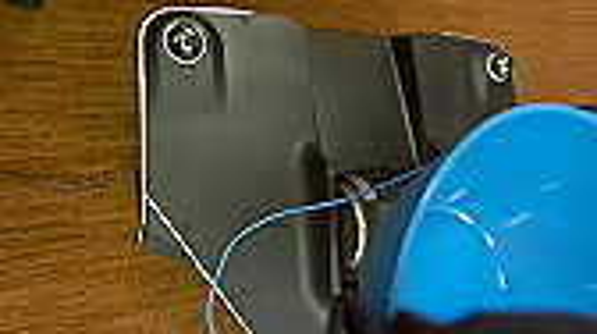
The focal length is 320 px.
> Is the point at <207, 151> more in the foreground than the point at <563, 232>?
no
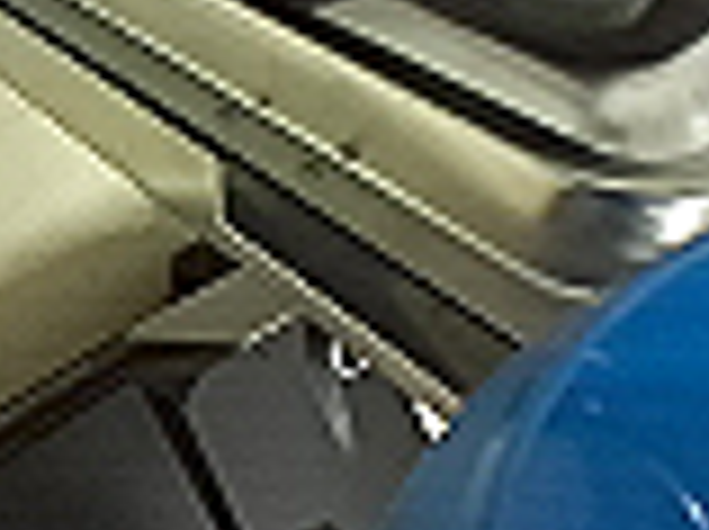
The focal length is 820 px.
> Is the point at <336, 49> more in the foreground than the point at <201, 480>?
yes
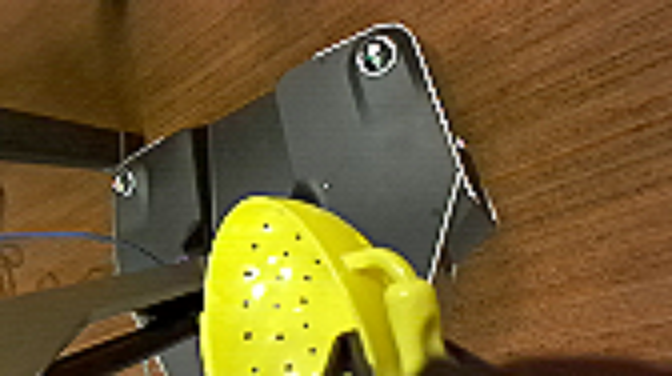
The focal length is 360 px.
> Is the point at <154, 126> more in the foreground than the point at <310, 282>?
no
